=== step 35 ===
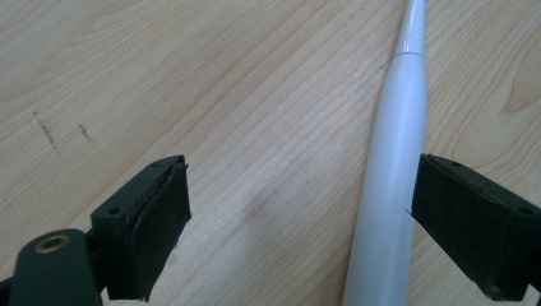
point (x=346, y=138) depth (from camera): 6.1 inches.
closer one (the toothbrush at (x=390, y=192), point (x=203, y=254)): The toothbrush at (x=390, y=192).
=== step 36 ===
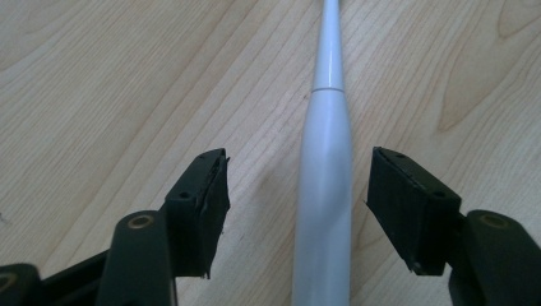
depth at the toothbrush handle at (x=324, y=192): 4.7 inches.
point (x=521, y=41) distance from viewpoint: 5.3 inches.
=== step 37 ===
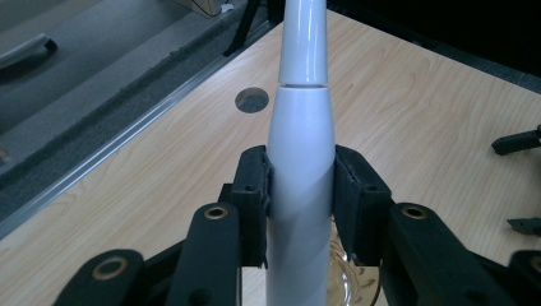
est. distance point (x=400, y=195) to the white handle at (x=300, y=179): 10.4 inches.
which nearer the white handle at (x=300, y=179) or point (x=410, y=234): Point (x=410, y=234).
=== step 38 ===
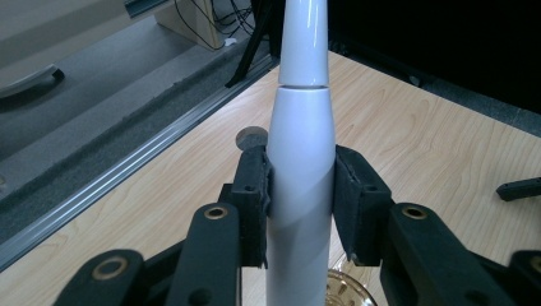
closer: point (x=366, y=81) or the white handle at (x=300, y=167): The white handle at (x=300, y=167).
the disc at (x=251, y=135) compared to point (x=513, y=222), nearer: Point (x=513, y=222).
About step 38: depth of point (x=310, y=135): 3.5 inches.
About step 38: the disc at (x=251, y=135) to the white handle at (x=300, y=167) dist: 13.2 inches.
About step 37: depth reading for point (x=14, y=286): 11.5 inches.
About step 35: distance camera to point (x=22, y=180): 6.9 inches.
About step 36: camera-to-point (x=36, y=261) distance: 6.2 inches.
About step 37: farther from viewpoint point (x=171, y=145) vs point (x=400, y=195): Point (x=171, y=145).
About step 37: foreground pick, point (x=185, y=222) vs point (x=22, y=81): Point (x=185, y=222).
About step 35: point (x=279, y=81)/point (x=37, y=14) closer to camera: Point (x=279, y=81).
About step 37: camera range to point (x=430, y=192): 12.3 inches.
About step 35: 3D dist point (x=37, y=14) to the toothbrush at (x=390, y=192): 10.7 inches.
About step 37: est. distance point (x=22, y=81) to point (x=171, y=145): 60.6 inches.
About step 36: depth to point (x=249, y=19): 6.1 inches.
